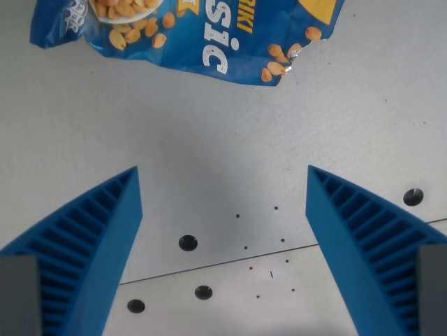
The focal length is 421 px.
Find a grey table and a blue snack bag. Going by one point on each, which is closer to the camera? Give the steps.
Grey table: pixel (223, 140), depth ~ 35.6 cm
Blue snack bag: pixel (188, 31), depth ~ 30.9 cm
Compare the depths: 30.9 < 35.6
Closer to the camera: blue snack bag
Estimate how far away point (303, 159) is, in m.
0.365
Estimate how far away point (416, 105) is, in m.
0.345
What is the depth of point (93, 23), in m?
0.293
